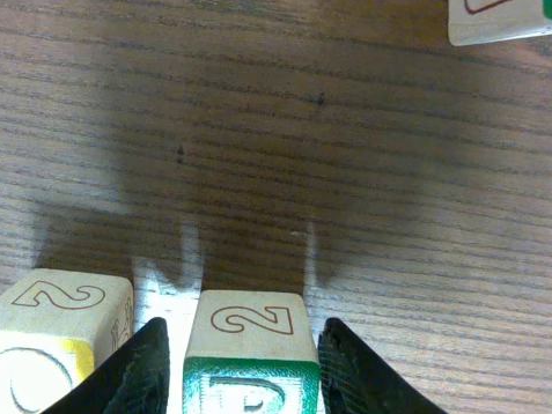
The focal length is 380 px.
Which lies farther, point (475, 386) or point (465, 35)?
point (475, 386)

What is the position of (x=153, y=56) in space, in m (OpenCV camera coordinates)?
(-0.030, -0.037, 0.089)

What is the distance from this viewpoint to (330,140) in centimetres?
9.8

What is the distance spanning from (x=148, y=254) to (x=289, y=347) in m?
0.047

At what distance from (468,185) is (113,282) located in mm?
100

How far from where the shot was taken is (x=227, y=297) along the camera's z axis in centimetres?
10.0

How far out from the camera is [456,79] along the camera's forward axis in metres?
0.097

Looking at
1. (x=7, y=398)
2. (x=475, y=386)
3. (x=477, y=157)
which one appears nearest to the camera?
(x=7, y=398)

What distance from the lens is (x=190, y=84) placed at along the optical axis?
0.301 feet

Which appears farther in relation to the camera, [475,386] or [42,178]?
[475,386]

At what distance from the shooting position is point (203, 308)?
0.304 feet

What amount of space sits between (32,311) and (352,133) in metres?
0.088

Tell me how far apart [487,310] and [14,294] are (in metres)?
0.130

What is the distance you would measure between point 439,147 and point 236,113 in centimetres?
5.3

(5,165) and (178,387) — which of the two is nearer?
(5,165)

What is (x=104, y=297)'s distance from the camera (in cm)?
9.3

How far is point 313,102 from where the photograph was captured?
95mm

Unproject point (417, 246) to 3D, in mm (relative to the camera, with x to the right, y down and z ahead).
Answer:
(39, 11, 109)

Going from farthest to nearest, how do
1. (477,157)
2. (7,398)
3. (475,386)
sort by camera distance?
(475,386), (477,157), (7,398)

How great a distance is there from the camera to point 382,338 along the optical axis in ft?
0.381

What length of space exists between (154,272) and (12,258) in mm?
41

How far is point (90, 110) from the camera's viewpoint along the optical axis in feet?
0.299

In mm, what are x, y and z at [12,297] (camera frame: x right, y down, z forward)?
(-64, 22, 85)
